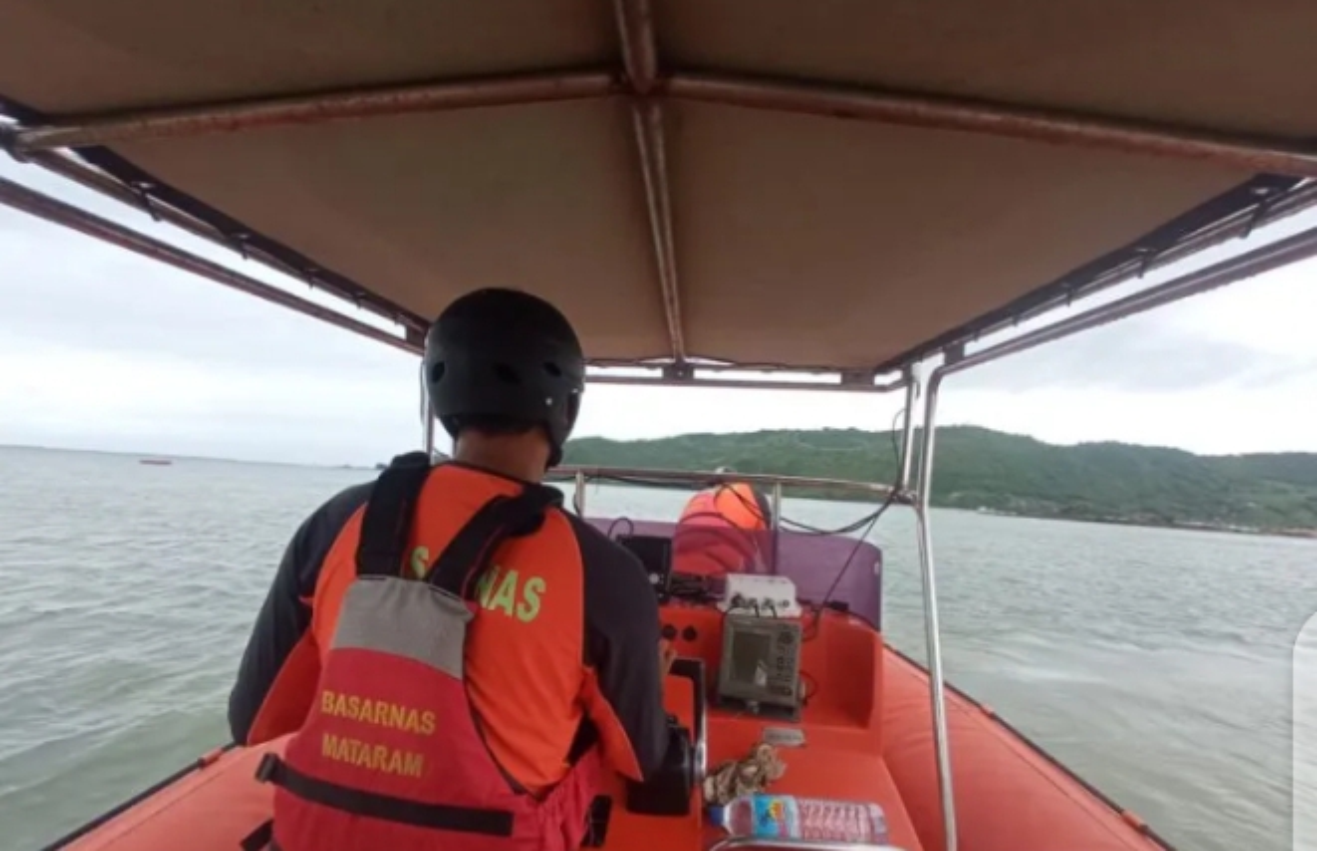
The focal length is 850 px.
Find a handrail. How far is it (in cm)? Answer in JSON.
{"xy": [712, 477], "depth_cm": 241.0}
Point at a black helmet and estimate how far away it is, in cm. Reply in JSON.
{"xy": [505, 363], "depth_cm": 114.7}
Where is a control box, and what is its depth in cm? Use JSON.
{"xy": [760, 666], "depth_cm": 197.9}
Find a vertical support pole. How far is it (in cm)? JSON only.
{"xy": [907, 427], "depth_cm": 230.3}
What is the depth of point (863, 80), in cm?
104.8
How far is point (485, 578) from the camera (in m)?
0.990
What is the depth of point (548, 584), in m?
0.999
